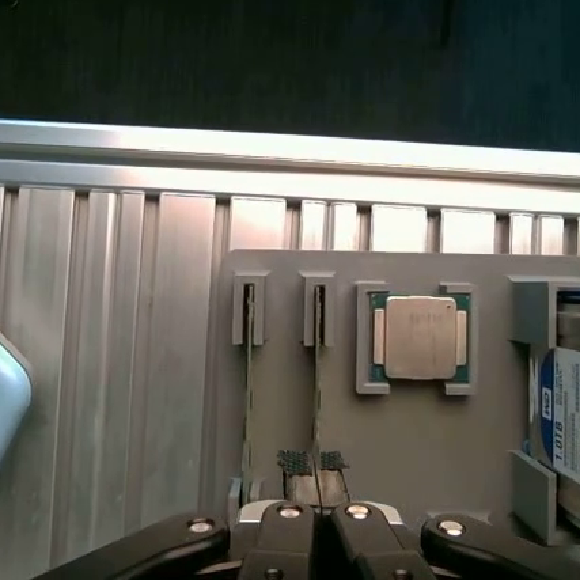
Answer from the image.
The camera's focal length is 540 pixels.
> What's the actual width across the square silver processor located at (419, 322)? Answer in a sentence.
From the image, the width of the square silver processor located at (419, 322) is estimated at 3.7 cm.
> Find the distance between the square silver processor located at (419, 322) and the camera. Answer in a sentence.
The distance from the camera to the square silver processor located at (419, 322) is 28.0 cm.
